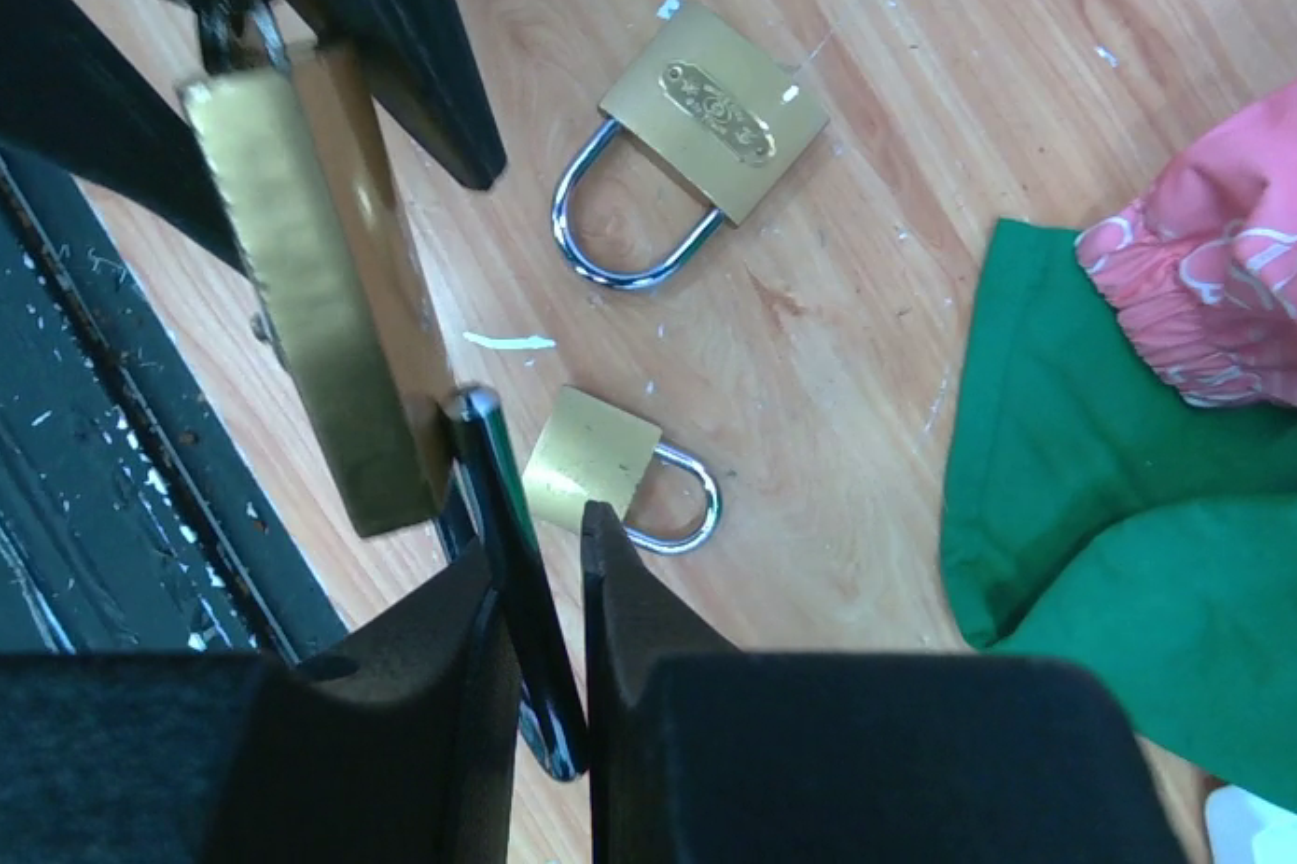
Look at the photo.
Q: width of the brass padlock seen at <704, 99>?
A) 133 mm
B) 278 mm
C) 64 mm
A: C
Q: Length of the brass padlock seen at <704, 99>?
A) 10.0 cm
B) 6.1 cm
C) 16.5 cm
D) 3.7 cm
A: A
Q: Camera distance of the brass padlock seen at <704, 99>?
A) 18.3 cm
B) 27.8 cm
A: B
